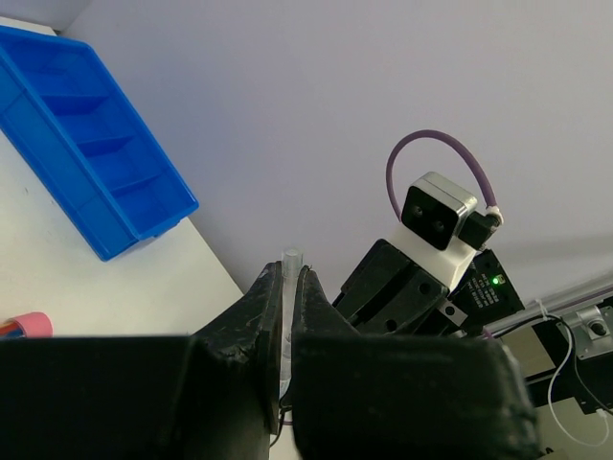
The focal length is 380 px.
Checking: how far is the point at column 535, row 119 from my camera right now, in cm? Answer: Estimated at 67.6 cm.
Camera distance of the point at column 568, row 193, in cm? Answer: That's 70.6 cm.
Need depth of the point at column 375, row 138 from the camera. (in cm) Answer: Close to 74.1 cm.
Depth estimate for the point at column 351, row 80, please. (in cm) Answer: It's about 71.4 cm away.
